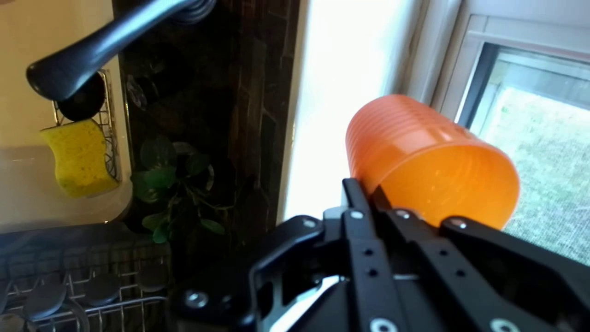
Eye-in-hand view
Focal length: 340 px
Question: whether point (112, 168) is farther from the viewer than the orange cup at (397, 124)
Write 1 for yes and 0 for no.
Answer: 1

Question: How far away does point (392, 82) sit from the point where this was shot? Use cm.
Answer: ~27.1 centimeters

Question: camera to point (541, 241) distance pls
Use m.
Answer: ~0.260 meters

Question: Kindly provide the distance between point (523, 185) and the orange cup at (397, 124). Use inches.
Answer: ~6.7 inches

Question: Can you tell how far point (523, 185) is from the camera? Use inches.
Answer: ~10.7 inches

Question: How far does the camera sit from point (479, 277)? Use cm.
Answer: ~8.7 centimeters

